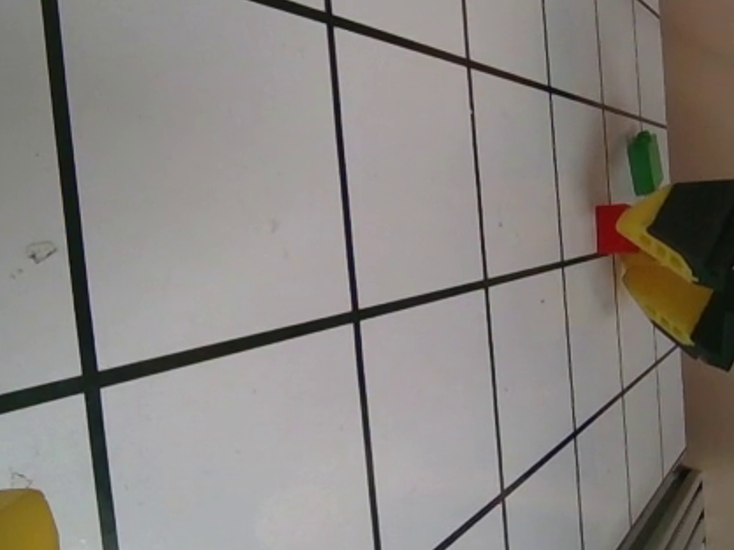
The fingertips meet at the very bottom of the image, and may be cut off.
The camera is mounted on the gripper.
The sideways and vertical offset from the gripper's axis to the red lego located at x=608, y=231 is 14cm right and 11cm down.
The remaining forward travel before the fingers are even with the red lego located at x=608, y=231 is 36cm.
